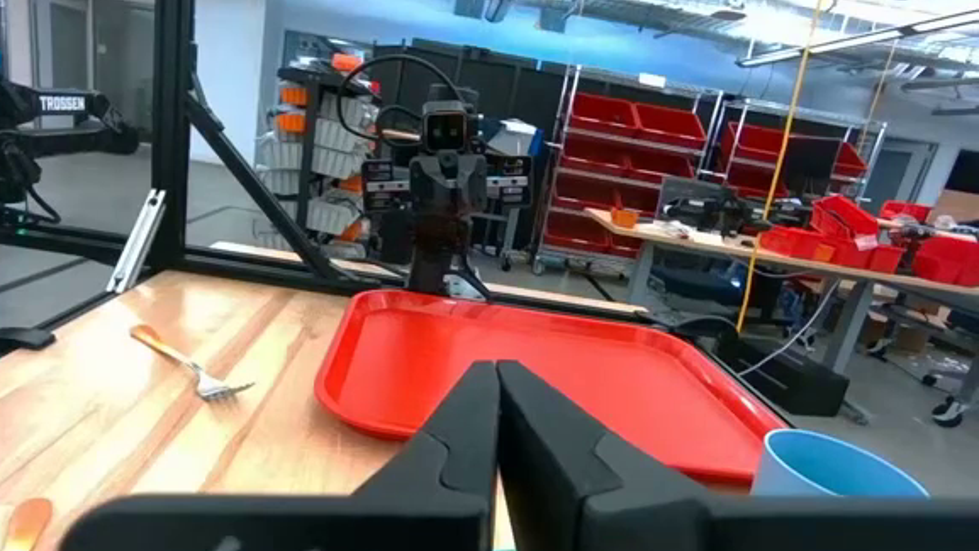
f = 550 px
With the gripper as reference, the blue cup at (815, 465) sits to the right.
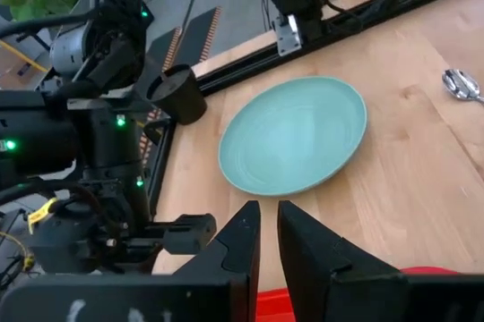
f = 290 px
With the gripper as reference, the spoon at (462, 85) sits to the right.
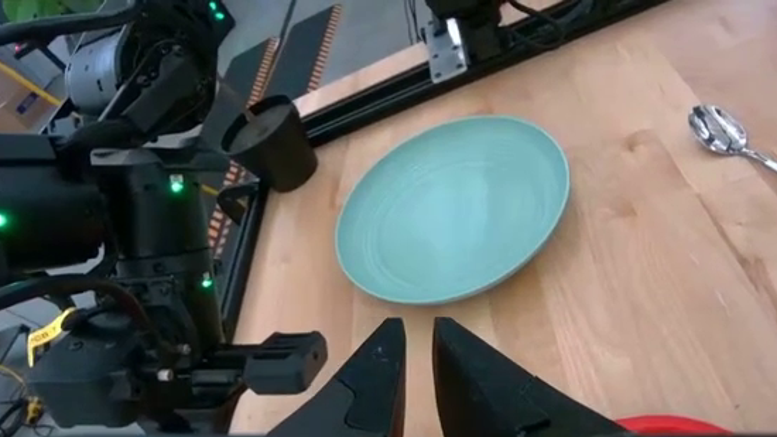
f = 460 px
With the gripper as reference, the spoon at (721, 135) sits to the right.
